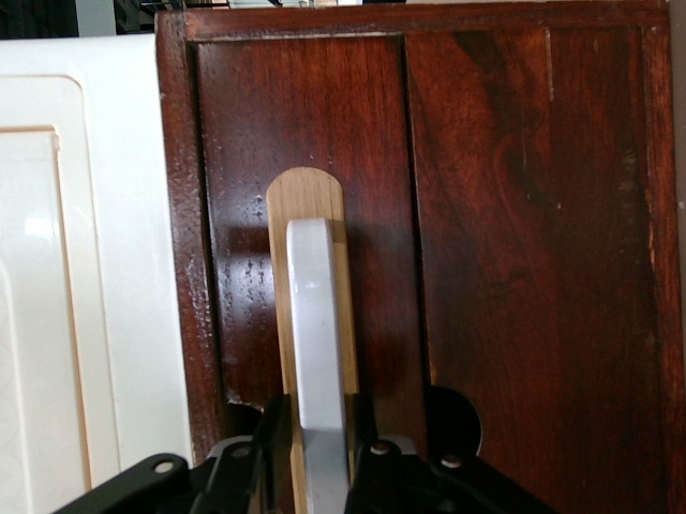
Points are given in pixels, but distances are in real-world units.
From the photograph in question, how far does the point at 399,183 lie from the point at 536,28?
0.081 meters

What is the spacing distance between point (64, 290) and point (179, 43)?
0.341 feet

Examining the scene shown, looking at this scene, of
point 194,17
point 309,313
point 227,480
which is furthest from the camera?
point 194,17

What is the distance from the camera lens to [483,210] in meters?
0.164

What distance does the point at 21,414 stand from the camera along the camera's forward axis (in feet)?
0.527

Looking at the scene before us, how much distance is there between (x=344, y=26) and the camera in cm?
15.7

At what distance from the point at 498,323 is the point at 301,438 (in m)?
0.088

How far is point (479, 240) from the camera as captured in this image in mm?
164

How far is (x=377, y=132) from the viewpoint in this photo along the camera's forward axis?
0.161 meters

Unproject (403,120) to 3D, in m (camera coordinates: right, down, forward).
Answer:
(0.022, -0.055, 0.161)

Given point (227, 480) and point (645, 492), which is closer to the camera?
point (227, 480)

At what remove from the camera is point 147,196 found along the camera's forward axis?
0.158 m

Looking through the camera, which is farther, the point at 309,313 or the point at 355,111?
the point at 355,111

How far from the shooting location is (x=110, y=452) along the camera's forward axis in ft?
0.535

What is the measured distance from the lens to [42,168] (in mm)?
156

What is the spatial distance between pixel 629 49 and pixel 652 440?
0.524ft

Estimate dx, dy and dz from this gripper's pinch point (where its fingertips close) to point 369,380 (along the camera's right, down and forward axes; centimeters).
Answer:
(2.1, -0.6, 0.1)

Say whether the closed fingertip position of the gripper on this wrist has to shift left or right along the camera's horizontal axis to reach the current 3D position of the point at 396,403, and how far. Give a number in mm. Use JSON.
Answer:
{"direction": "right", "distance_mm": 32}

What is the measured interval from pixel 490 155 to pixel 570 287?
6.2cm

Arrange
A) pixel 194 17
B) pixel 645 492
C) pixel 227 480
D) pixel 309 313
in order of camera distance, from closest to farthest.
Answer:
pixel 227 480
pixel 309 313
pixel 194 17
pixel 645 492

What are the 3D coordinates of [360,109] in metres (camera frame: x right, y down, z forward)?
(0.006, -0.059, 0.160)

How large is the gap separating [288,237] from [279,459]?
0.074 metres

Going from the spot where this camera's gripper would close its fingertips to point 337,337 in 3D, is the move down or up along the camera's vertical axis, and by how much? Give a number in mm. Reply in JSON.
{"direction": "up", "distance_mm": 29}

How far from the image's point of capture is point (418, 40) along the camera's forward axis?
15.9 cm

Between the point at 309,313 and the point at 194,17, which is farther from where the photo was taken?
the point at 194,17

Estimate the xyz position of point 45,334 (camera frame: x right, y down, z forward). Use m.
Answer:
(-0.116, 0.028, 0.159)

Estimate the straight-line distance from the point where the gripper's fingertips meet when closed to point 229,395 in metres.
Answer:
0.034
